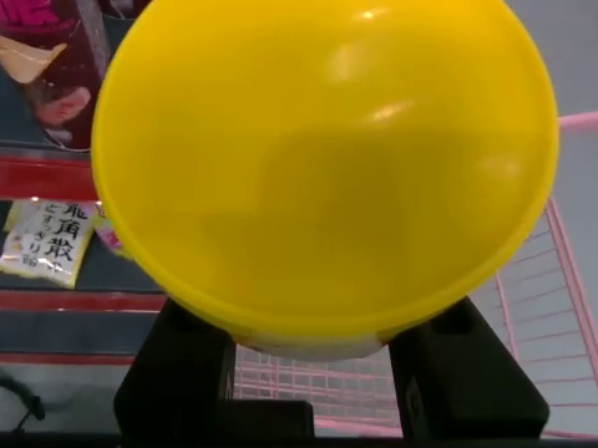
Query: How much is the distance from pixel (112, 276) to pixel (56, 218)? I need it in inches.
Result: 5.4 in
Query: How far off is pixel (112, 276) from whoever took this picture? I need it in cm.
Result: 67.1 cm
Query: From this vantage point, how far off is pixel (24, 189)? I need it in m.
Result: 0.310 m
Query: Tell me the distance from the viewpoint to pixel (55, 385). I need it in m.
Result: 1.015 m
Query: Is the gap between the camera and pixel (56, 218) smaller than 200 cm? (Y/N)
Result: Y
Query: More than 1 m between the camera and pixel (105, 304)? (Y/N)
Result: N
